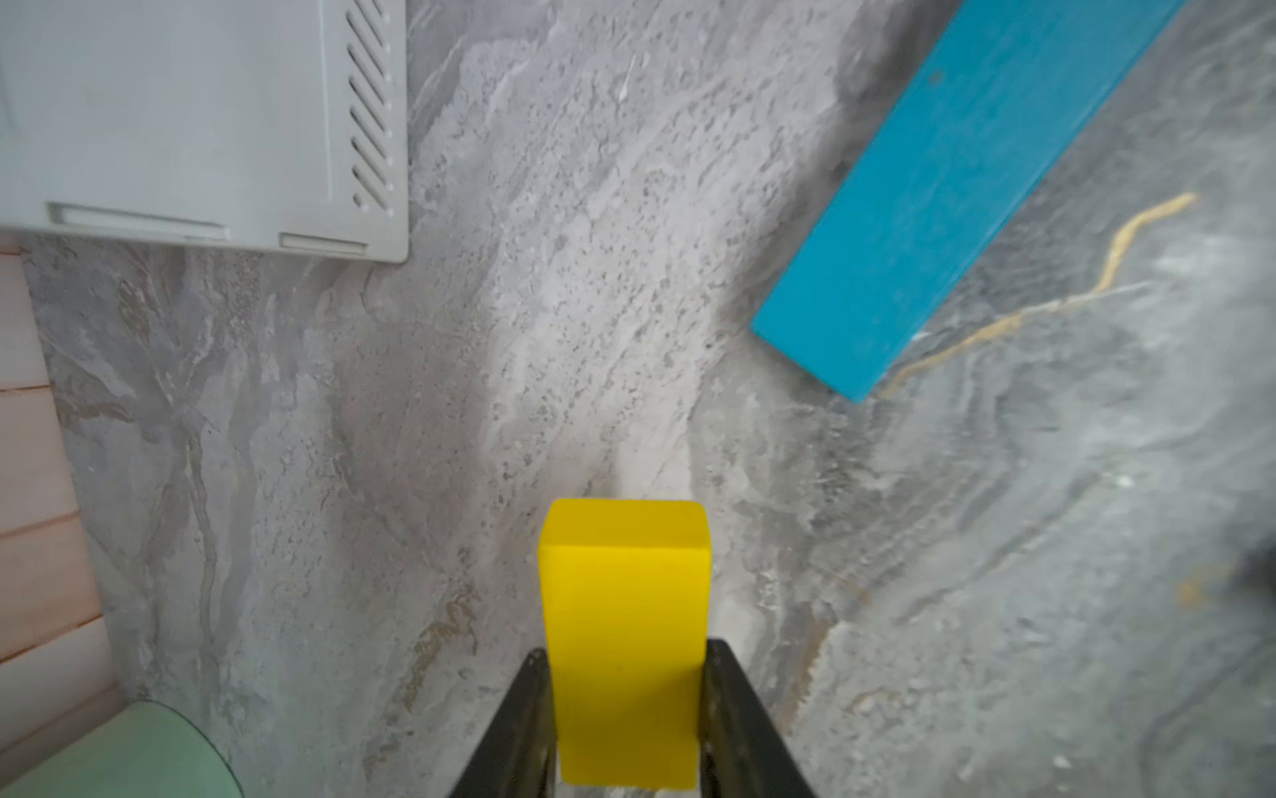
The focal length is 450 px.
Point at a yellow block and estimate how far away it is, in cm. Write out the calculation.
Location: (627, 560)
Edges: (547, 641), (705, 646)
Apparent size = √((705 - 547)² + (646 - 641)²) = 158 px
Real size ≈ 2.9 cm
Depth = focal length × real size / apparent size = 450 × 2.9 / 158 = 8.3 cm
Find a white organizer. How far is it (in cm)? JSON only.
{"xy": [210, 123], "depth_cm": 8.4}
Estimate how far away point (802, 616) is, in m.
0.127
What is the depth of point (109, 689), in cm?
25.2
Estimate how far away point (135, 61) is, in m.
0.073
